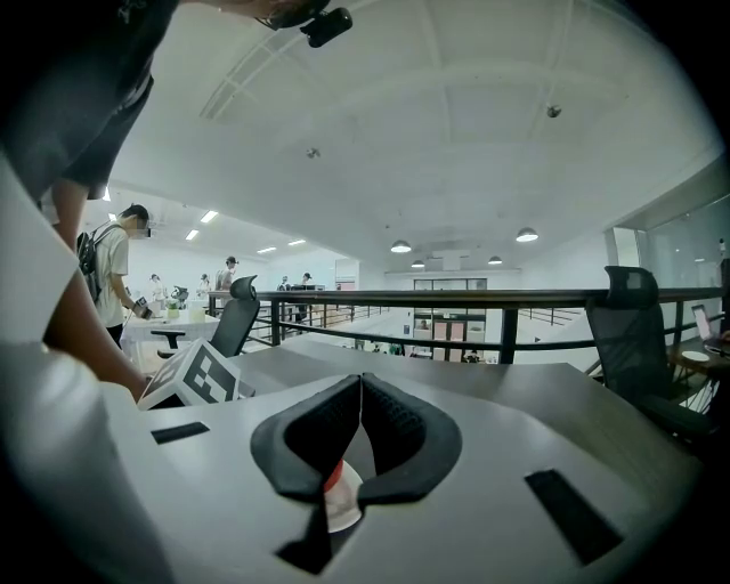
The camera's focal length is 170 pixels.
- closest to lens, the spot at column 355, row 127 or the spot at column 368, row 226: The spot at column 355, row 127
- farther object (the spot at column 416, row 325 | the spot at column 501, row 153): The spot at column 416, row 325
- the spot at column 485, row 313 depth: 21.7ft
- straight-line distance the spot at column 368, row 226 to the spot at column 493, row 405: 16.7ft
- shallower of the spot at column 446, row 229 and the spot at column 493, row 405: The spot at column 493, row 405
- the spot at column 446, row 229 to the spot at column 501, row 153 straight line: 9.7ft
